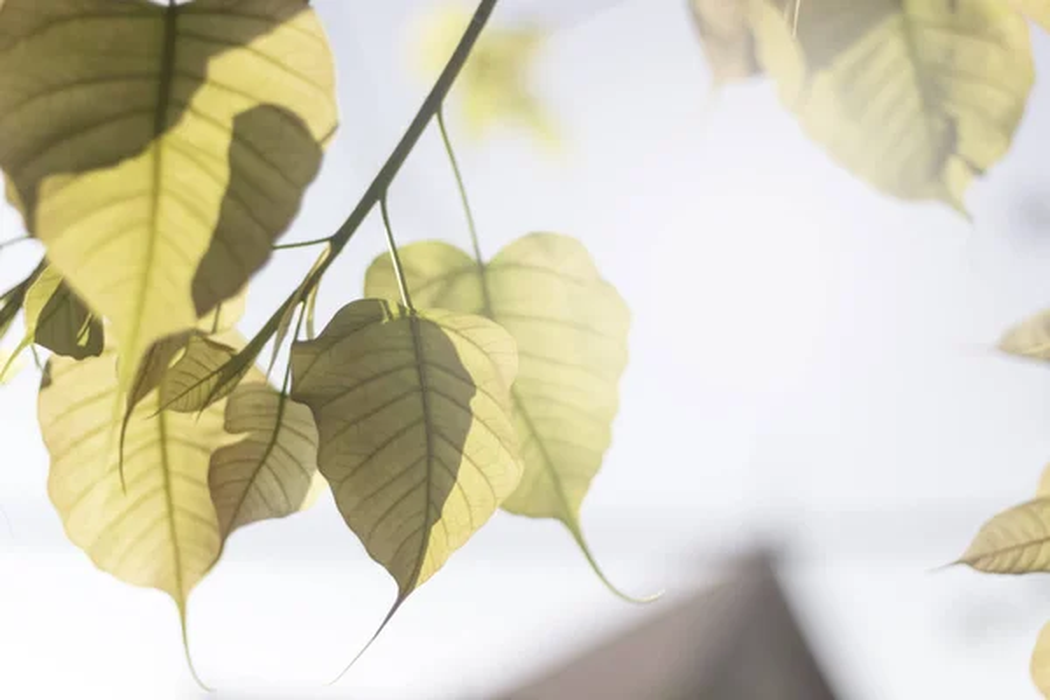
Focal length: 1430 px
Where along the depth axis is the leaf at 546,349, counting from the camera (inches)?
17.9 in
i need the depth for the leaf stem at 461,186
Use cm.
47.0 cm
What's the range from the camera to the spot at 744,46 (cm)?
47.2 cm
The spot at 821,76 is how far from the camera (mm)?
434 mm
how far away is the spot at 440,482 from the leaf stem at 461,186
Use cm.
11.7 cm
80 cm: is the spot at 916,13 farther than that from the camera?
no
